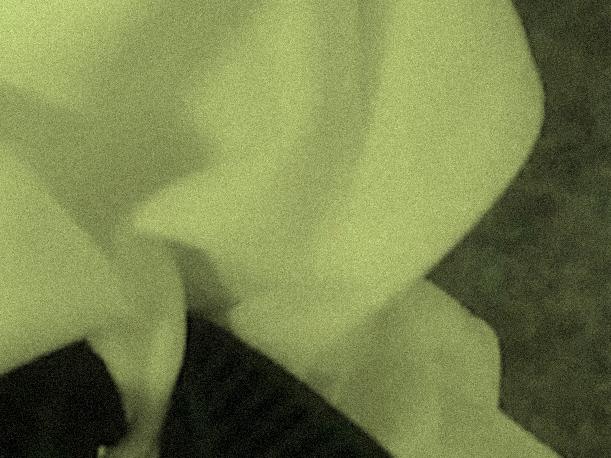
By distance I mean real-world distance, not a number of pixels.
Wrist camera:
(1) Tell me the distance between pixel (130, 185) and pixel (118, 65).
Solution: Straight line: 1.4 centimeters.
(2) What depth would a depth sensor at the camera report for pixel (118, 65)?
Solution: Its depth is about 10.7 centimeters.
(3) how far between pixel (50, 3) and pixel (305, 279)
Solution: I get 4.2 centimeters.
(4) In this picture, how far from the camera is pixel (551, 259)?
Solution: Pixel (551, 259) sits about 12.4 centimeters away.
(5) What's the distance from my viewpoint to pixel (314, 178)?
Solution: 11.2 centimeters.
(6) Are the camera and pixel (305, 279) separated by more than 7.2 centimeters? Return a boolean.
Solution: true
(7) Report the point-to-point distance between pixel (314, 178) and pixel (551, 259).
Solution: Just about 3.2 centimeters.
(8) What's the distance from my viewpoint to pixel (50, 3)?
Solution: Close to 10.4 centimeters.
